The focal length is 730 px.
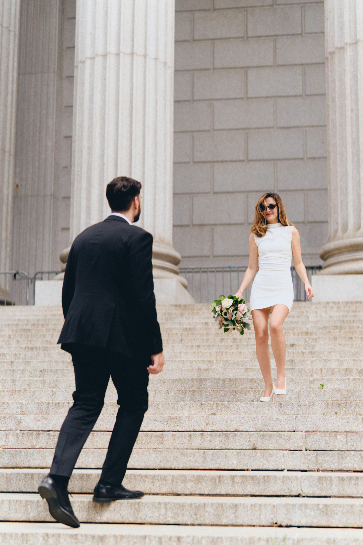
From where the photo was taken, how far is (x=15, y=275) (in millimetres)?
17177

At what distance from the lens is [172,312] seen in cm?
995

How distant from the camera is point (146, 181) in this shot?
12.3 metres

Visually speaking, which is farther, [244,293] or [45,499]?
[244,293]

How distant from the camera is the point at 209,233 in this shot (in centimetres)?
1914

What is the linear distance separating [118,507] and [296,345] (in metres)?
4.22

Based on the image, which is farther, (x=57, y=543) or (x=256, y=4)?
(x=256, y=4)

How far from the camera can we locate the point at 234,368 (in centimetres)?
725

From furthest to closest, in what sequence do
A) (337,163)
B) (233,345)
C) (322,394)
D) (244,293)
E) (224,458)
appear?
(244,293) > (337,163) > (233,345) > (322,394) > (224,458)

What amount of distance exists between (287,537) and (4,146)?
1292 centimetres

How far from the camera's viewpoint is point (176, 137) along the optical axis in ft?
64.3

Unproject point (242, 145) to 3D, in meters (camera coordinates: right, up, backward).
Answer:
(1.64, 3.39, -19.40)

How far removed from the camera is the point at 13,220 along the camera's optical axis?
749 inches

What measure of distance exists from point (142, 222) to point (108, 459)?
840 cm

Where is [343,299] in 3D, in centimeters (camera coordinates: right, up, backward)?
(251, -41, -1127)

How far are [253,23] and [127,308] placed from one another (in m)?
17.2

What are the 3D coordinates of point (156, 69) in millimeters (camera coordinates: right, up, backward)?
(-433, 3521, -12633)

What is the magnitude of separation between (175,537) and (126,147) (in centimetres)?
925

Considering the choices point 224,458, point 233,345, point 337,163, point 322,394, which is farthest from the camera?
point 337,163

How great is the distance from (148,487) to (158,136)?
8.86 m

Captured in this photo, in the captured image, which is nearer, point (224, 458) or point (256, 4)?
point (224, 458)

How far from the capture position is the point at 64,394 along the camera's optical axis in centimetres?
633

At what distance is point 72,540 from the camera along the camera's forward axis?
12.4ft
